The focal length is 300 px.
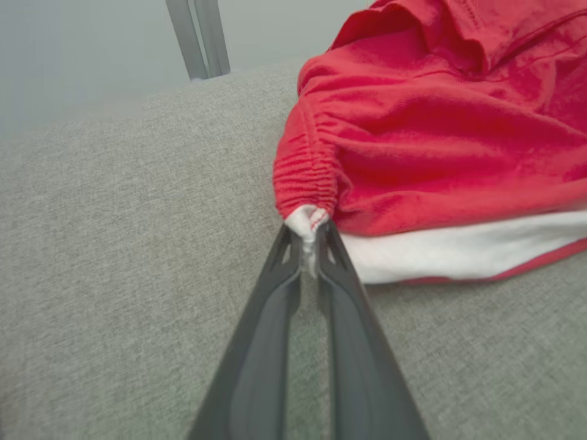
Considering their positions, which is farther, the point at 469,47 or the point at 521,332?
the point at 469,47

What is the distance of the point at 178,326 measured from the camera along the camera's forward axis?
0.116 metres

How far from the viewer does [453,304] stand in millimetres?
117

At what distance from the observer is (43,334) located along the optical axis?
0.116 m

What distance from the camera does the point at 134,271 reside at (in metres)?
0.132

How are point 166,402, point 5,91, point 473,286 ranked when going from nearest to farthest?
point 166,402
point 473,286
point 5,91

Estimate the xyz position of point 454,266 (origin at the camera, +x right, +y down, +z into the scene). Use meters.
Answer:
(0.059, 0.017, 0.108)

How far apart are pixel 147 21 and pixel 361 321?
569 mm

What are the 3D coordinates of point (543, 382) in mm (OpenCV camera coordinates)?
(87, 57, 100)

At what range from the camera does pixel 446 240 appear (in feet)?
0.358

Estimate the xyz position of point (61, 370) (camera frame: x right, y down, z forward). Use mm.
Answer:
(-84, 55, 108)

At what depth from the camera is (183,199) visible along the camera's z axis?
159 mm

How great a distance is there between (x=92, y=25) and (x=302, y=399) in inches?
22.36

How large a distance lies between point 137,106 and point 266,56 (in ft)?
1.311

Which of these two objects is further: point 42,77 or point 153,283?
point 42,77

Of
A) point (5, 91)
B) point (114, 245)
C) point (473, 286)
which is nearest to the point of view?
point (473, 286)

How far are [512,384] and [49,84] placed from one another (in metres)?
0.639

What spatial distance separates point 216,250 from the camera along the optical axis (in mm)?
137

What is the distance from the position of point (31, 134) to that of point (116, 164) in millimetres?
114

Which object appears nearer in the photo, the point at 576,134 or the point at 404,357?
the point at 404,357

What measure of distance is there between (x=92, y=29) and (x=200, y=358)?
53.7cm

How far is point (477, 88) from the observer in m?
0.151

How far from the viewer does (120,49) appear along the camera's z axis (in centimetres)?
46.4
